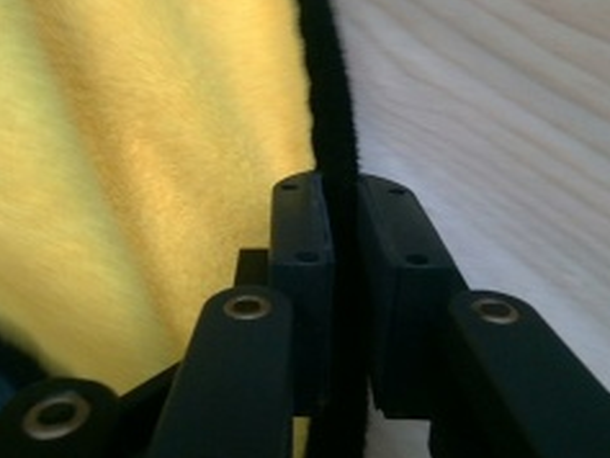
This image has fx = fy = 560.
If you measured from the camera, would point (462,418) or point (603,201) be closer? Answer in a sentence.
Out of point (462,418) and point (603,201), closest to the camera is point (462,418).
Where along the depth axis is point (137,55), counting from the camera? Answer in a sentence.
From the viewpoint of this photo, point (137,55) is 11.8 centimetres away.
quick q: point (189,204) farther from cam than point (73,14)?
no
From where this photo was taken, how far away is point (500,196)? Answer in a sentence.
In this image, the depth of point (500,196) is roughly 12.1 centimetres.
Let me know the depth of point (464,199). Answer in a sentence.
The distance from the camera to point (464,199) is 12.1 centimetres.
